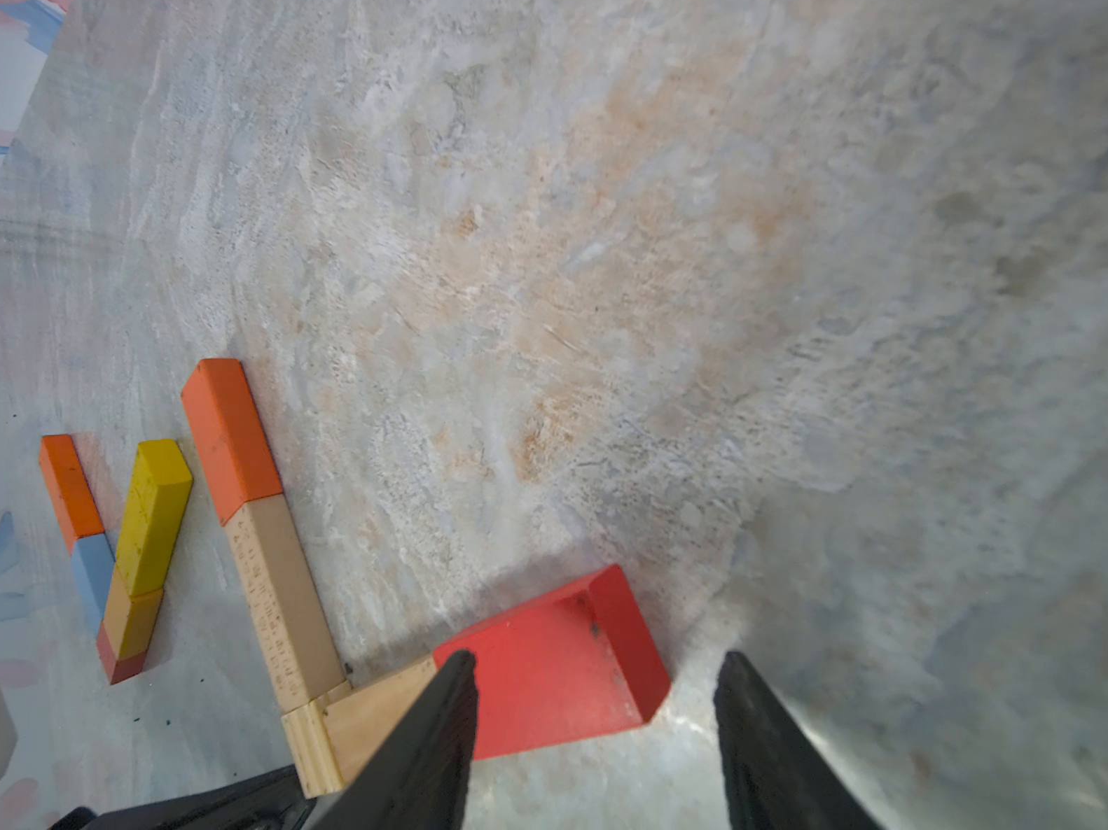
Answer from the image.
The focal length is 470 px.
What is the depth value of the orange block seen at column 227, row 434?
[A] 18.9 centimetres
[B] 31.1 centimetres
A
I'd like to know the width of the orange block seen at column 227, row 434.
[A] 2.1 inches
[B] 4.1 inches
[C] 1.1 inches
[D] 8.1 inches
C
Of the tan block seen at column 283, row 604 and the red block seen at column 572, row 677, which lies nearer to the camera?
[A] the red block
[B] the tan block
A
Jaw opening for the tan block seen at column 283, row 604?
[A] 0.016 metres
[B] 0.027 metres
B
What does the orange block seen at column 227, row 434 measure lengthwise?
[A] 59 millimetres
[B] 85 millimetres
A
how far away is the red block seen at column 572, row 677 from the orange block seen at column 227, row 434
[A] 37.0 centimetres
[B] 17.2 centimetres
B
